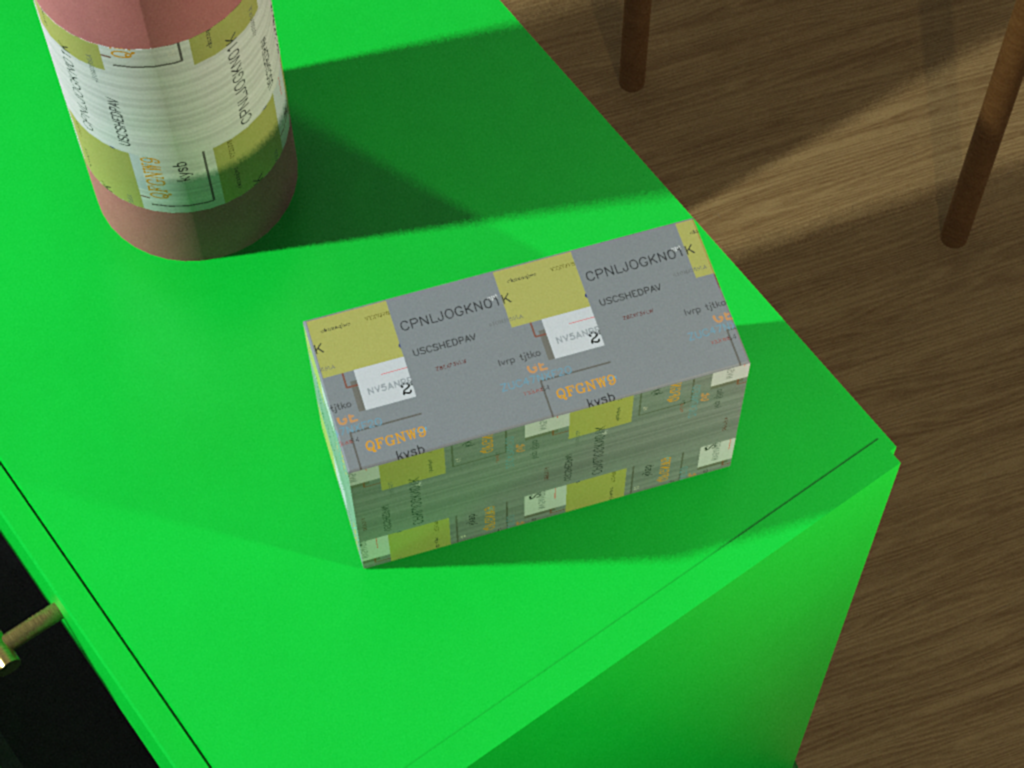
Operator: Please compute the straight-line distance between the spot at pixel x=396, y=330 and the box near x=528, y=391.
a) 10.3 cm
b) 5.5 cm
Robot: b
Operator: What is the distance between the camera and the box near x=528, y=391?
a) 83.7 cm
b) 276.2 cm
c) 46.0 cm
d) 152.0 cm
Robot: a
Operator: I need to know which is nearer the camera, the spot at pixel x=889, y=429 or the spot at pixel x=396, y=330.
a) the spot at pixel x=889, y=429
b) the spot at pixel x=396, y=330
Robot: b
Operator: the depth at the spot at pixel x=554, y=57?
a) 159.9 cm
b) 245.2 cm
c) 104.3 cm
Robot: b
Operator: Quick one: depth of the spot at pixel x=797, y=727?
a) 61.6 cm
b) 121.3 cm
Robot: b
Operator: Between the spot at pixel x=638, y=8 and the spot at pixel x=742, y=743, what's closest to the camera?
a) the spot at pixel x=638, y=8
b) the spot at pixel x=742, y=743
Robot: b
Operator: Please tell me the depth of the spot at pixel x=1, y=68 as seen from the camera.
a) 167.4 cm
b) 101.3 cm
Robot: b
